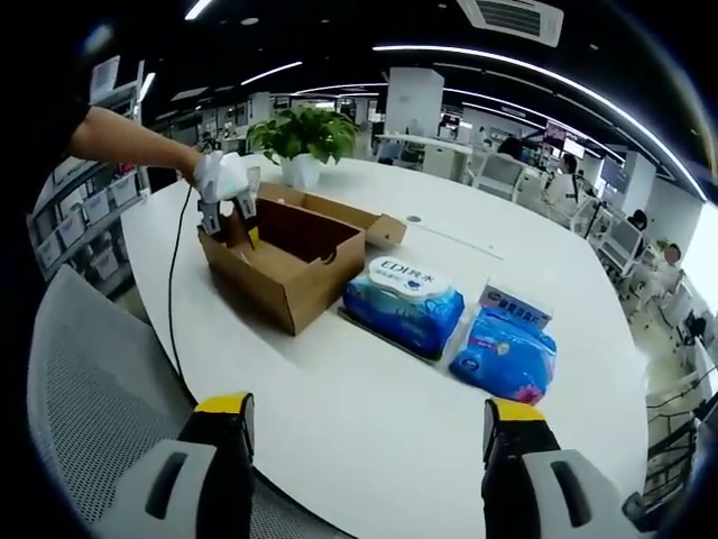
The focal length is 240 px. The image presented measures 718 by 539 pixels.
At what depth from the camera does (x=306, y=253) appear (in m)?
0.426

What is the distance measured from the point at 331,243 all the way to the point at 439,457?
33.9cm

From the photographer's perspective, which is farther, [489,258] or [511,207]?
[511,207]

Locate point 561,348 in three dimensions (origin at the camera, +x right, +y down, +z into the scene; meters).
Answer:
(0.322, 0.100, 0.295)

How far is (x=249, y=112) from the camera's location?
4.196 metres

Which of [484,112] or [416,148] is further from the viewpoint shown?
[484,112]

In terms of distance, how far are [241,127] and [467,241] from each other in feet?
21.359

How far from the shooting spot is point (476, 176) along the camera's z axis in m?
2.018

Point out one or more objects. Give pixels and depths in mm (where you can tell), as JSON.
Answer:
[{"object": "grey mesh chair", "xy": [101, 393]}, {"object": "white table", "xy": [370, 382], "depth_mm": 256}, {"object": "box", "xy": [287, 264], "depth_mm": 410}, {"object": "potted plant", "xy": [303, 135], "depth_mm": 616}]

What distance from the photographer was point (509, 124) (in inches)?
160.71

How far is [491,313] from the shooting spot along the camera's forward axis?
268 mm

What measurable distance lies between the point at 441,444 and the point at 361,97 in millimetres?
6442

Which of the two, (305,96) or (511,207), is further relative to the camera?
(305,96)

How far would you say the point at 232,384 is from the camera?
233 mm

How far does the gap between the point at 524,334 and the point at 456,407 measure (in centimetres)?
12.0

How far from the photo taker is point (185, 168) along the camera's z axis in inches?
9.80

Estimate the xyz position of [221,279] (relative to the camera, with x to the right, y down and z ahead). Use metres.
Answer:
(-0.271, -0.018, 0.373)

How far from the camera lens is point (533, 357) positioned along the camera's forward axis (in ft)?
0.716
